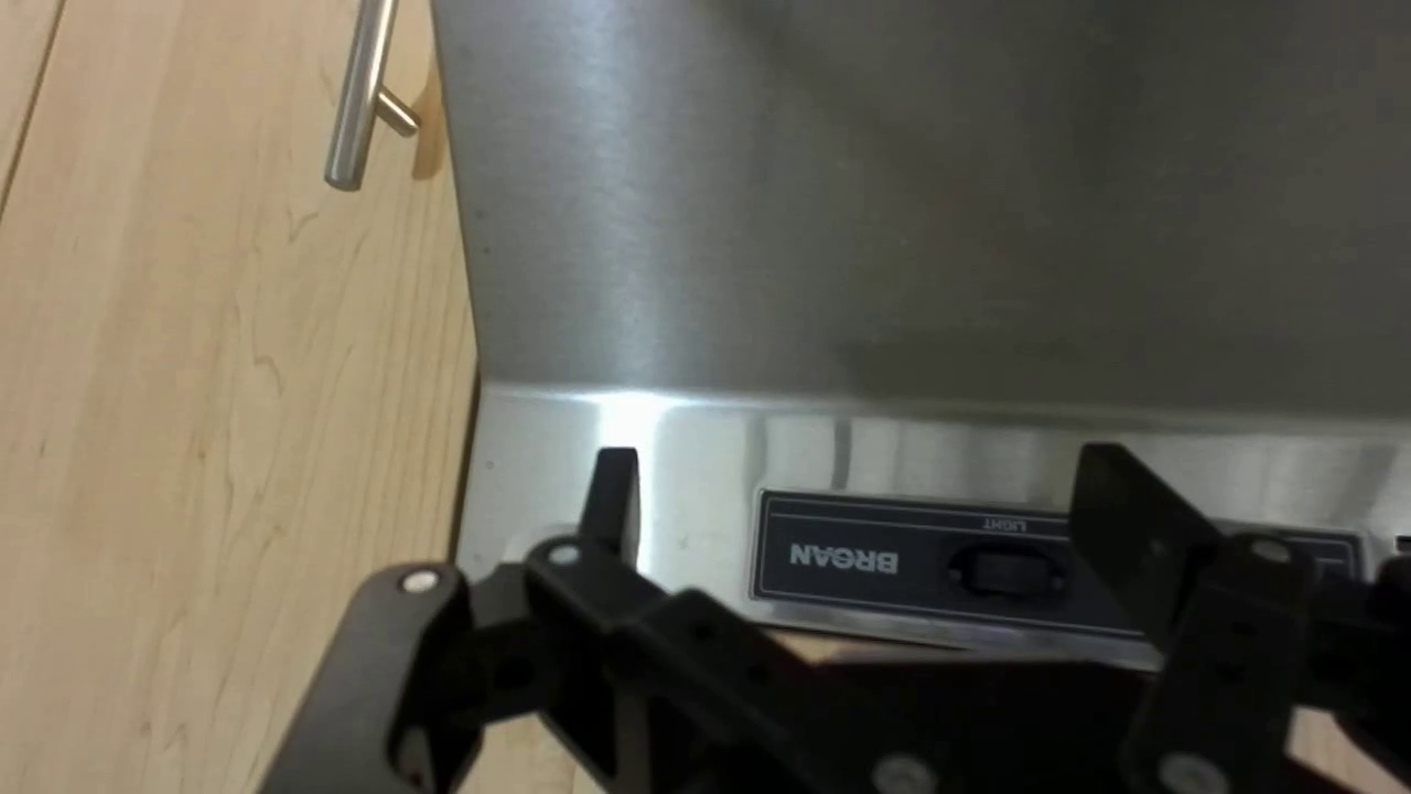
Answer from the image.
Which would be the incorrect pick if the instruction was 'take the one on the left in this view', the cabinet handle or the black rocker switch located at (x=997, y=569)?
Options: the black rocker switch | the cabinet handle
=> the black rocker switch
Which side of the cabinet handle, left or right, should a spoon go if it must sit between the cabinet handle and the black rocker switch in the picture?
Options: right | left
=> right
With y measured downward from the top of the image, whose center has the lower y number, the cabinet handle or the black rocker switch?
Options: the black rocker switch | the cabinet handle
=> the cabinet handle
